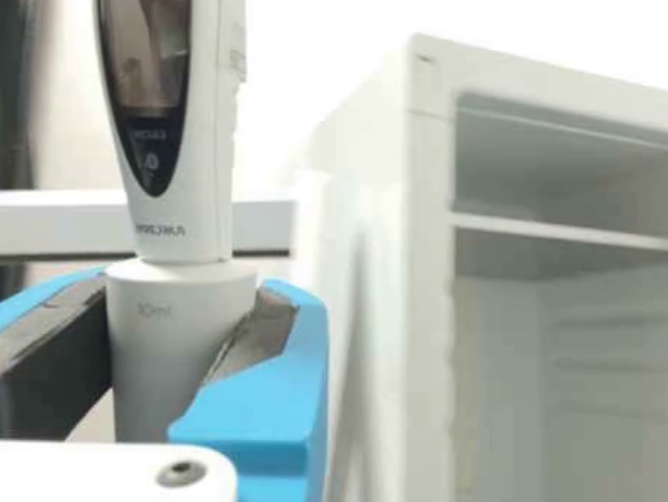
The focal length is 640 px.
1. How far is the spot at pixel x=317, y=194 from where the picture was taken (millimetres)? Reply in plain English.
It's about 453 mm away.
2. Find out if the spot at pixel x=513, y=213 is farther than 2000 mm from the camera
no
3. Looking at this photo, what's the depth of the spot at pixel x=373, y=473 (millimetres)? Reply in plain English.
Looks like 420 mm.
